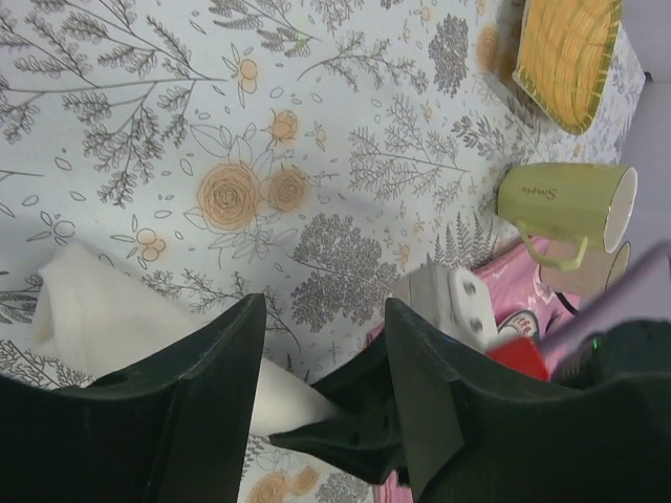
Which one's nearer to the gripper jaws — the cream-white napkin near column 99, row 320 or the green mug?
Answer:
cream-white napkin
